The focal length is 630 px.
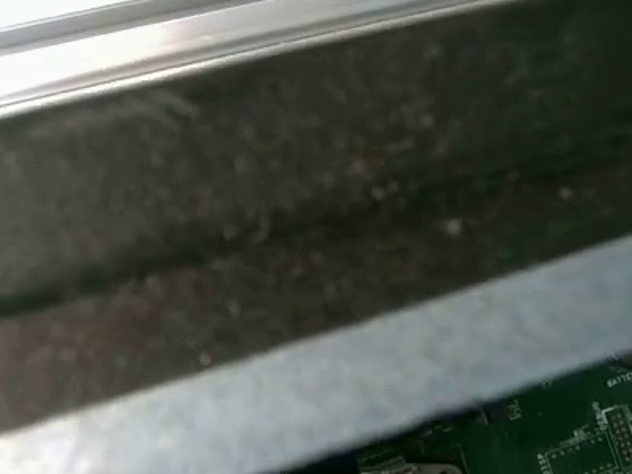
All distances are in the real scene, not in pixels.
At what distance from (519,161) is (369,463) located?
0.516 ft

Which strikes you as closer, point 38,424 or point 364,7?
point 38,424

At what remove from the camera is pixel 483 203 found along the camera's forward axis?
3.1 centimetres

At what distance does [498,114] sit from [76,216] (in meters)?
0.020

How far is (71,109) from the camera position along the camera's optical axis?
0.026 m

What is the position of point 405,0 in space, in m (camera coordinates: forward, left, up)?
(0.219, -0.032, 0.084)

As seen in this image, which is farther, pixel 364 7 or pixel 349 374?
pixel 364 7

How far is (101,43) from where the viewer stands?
0.201 metres

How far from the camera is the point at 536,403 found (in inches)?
7.34

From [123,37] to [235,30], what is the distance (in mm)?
38

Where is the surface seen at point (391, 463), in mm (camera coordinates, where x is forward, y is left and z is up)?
(175, -20, -62)

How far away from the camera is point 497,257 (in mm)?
31

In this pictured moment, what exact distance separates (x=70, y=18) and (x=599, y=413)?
207 millimetres

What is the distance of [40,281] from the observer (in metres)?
0.026

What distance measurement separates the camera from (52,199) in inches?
1.02

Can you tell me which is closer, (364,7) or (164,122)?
(164,122)

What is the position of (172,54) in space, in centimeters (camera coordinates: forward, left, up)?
(20.4, 4.8, 6.1)

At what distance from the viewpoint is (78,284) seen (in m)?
0.026

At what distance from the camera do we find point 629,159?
0.106ft
